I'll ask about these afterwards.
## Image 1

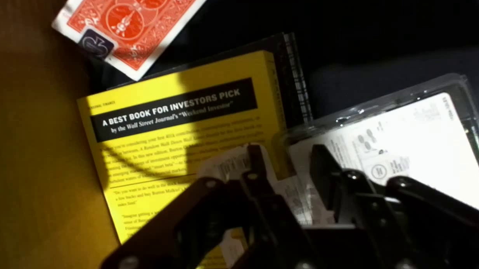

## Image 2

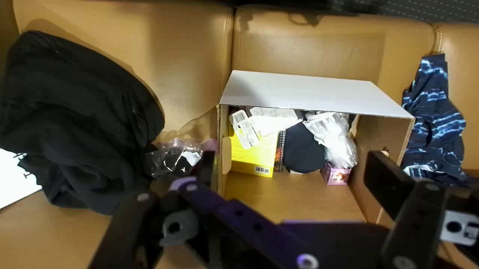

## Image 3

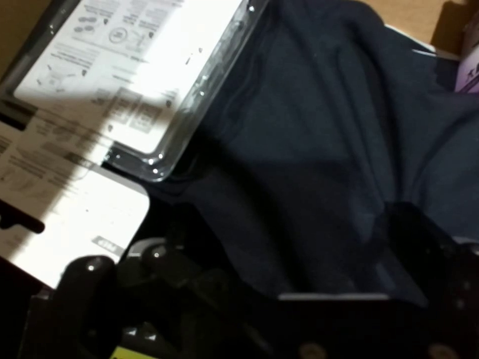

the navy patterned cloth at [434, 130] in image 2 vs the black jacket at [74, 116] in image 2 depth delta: 17 centimetres.
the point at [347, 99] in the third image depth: 19 centimetres.
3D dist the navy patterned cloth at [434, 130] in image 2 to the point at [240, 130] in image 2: 57 centimetres.
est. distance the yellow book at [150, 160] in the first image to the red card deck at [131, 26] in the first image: 10 centimetres.
